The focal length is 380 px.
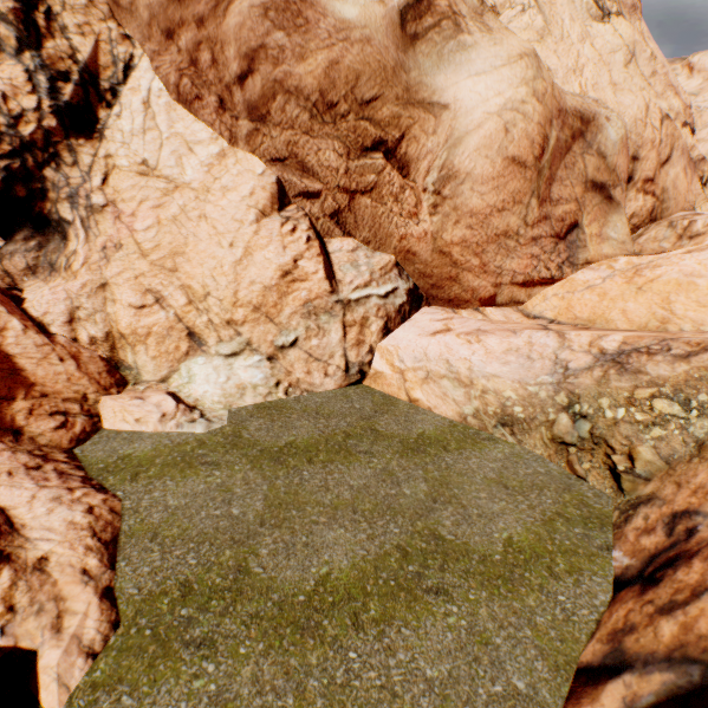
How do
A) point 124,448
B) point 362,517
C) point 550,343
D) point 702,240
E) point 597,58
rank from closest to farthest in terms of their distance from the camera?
point 362,517 → point 124,448 → point 550,343 → point 702,240 → point 597,58

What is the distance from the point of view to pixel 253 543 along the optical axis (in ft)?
17.9

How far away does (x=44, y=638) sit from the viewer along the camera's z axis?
3940 millimetres

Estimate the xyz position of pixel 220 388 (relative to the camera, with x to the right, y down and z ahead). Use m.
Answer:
(-3.17, 0.82, 8.93)

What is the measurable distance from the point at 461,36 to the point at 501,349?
8778 millimetres

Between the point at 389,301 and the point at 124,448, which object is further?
the point at 389,301

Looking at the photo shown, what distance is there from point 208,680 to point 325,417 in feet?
17.5

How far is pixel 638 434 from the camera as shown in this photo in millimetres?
6879

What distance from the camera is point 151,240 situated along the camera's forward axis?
1013cm

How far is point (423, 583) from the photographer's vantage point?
5.26m

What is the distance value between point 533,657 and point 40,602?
5747mm

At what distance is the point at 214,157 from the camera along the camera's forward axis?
36.9 ft

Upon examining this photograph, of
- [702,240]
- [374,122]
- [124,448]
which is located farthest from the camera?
[702,240]

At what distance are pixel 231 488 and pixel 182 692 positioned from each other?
112 inches

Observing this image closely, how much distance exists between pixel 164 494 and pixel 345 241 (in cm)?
871

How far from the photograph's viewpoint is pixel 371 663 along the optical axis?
4.26 meters

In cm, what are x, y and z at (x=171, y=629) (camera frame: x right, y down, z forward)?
(-208, 315, 430)

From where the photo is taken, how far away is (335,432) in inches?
329

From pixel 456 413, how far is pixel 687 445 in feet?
14.0

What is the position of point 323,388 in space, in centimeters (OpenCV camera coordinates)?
(-83, 92, 1010)

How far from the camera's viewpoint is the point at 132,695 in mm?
3702

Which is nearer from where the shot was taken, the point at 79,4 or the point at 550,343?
the point at 550,343

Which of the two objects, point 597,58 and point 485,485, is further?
point 597,58
